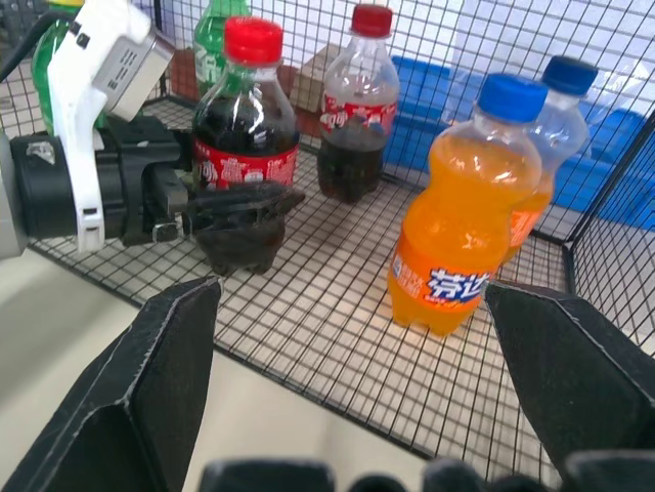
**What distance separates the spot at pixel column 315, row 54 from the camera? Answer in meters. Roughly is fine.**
about 0.51 metres

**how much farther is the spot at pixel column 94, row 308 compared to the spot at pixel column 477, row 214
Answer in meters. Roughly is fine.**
about 0.04 metres

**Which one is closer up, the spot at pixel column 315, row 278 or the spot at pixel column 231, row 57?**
the spot at pixel column 231, row 57

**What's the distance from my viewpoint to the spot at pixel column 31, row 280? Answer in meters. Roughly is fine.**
about 0.27 metres

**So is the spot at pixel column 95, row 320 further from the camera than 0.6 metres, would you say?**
no

